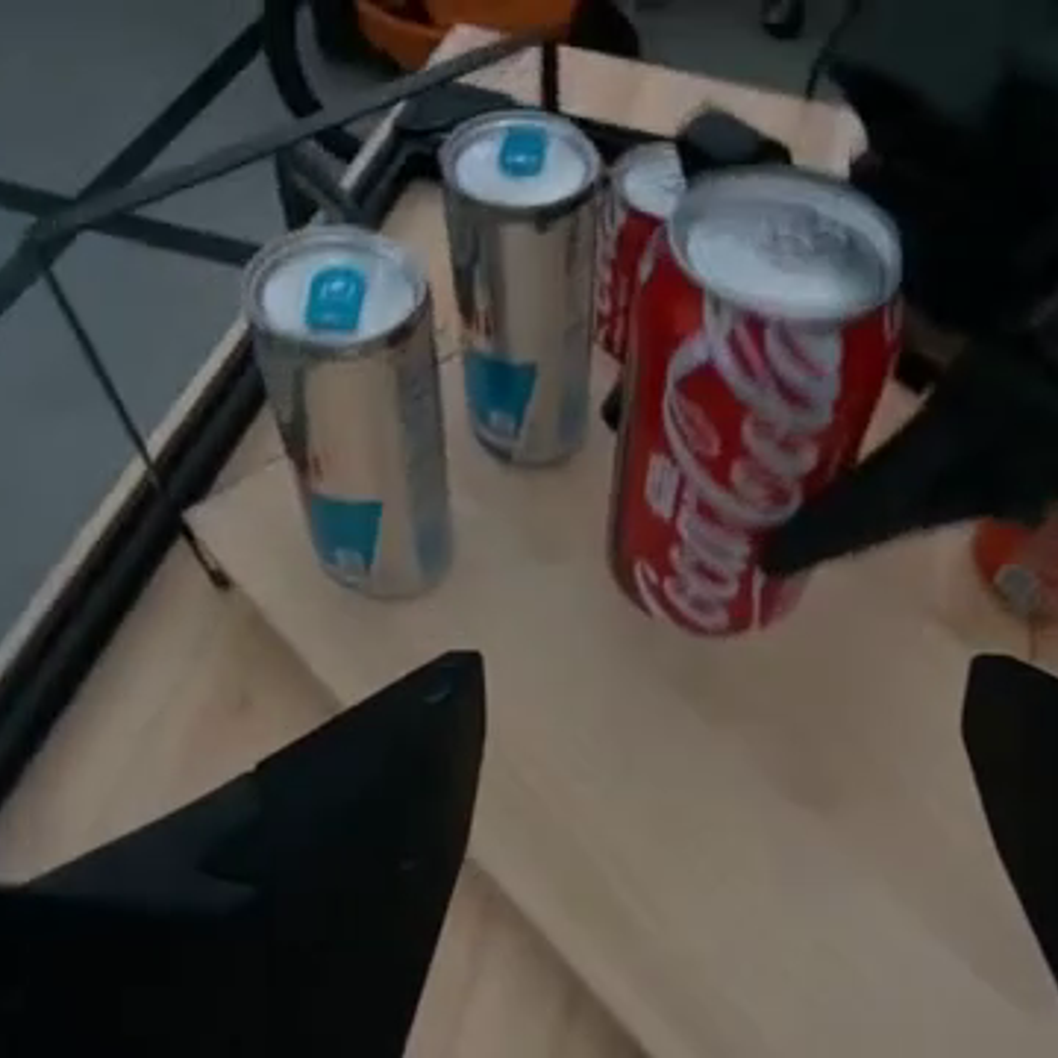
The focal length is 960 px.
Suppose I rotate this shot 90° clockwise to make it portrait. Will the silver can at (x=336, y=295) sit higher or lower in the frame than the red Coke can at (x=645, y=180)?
higher
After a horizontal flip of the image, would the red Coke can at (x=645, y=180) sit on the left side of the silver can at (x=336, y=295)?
yes
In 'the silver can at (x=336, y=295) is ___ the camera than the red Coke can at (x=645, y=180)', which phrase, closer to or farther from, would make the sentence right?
closer to
